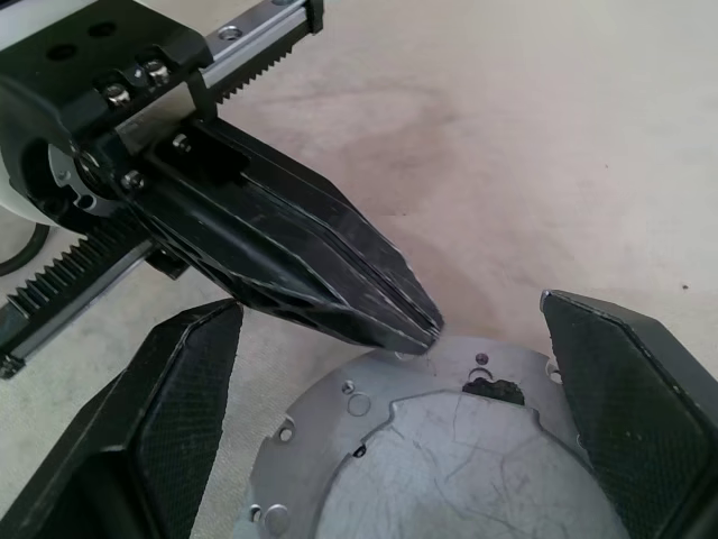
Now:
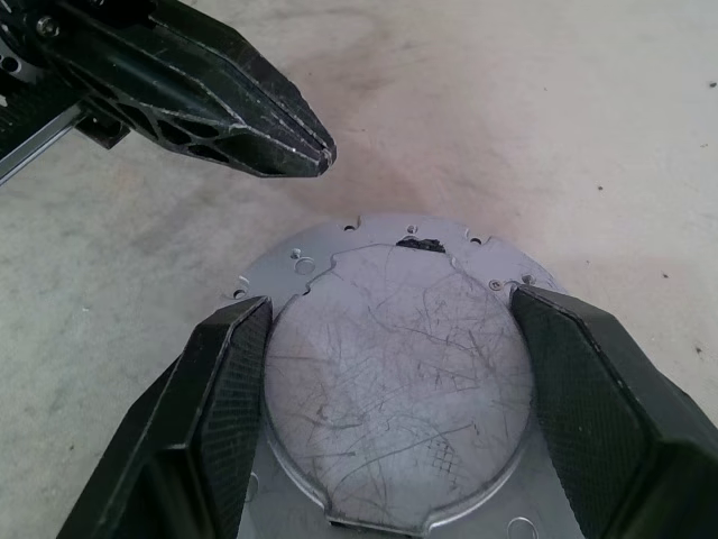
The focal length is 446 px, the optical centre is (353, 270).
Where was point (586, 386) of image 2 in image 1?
on the gripper
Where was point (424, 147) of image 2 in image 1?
[474, 235]
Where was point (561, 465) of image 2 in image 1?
on the gripper
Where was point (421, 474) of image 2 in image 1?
out of view
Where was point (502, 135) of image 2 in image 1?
[562, 220]
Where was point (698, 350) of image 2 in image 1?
out of view
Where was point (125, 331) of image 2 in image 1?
hidden
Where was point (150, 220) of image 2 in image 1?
hidden
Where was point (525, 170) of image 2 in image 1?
[593, 263]
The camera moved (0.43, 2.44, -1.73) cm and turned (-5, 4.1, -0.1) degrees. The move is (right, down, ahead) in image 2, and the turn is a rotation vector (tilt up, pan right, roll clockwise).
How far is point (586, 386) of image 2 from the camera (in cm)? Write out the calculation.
Match in image 1: it moves with the camera, so can't triangulate
Depth by eye ≈ 7.1 cm
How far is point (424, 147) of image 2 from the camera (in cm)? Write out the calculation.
Match in image 1: (474, 235)
Lens distortion: small
Without the rotation = (474, 235) rotated by (5, -4.1, 0.1) degrees = (441, 197)
Shift in y = 197 - 147 = 50 px
Pixels from centre = 197 - 270 = -73 px
Depth = (focal length · move down - pixels from centre · move ahead) / shift = (446 · 2.44 - (-73) · (-1.73)) / 50 = (1088.24 - 126.29) / 50 = 961.95 / 50 = 19.2 cm
